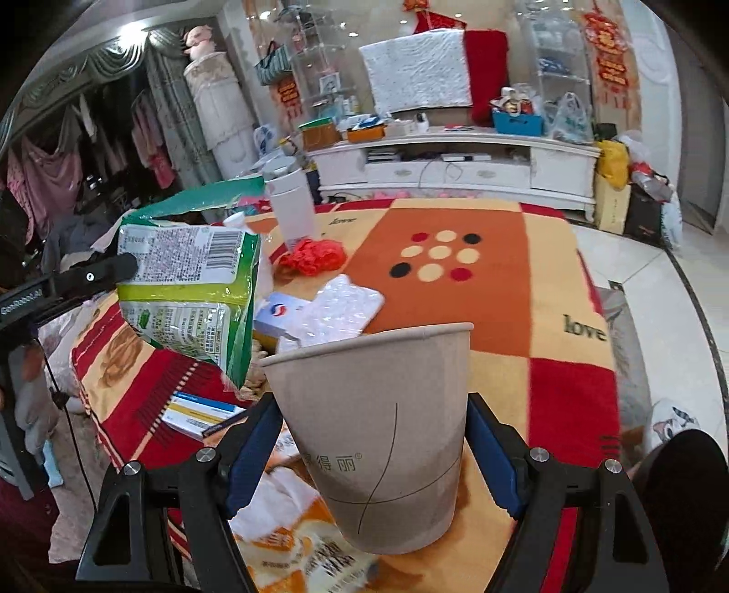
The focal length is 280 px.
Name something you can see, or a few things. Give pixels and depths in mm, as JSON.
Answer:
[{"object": "white TV cabinet", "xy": [456, 164], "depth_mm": 1431}, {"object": "orange packet", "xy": [292, 557], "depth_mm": 118}, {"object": "beige paper cup", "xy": [378, 438], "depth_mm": 82}]

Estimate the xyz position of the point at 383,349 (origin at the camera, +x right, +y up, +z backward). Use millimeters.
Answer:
(5, -7, -80)

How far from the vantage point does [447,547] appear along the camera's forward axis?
14.2cm

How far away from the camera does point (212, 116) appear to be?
1.653 meters

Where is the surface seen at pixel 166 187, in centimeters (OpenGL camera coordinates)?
(-206.3, 141.5, -210.7)

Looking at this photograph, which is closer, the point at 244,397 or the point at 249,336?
the point at 249,336

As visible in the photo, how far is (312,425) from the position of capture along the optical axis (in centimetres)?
8.6

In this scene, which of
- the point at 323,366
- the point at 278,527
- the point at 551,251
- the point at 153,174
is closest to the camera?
the point at 323,366

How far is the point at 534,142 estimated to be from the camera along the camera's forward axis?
108.9cm

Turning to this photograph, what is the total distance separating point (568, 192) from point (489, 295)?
1572mm

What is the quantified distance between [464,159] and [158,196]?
329.2 cm

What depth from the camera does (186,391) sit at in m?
0.299

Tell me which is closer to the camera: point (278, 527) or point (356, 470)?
point (356, 470)

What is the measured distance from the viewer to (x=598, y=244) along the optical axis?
1089 mm

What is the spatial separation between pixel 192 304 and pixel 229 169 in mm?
2605

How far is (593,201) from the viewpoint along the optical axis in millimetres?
1134

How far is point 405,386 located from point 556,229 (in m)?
0.461

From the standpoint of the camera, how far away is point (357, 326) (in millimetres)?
283
